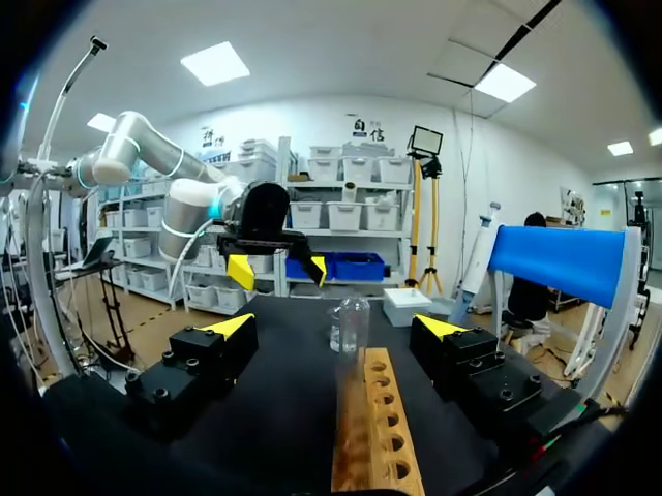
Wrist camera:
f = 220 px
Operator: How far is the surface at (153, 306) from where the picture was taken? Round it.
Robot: 1.9 m
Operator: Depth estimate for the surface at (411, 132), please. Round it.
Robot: 2.3 m
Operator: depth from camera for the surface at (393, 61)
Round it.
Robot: 1.5 m
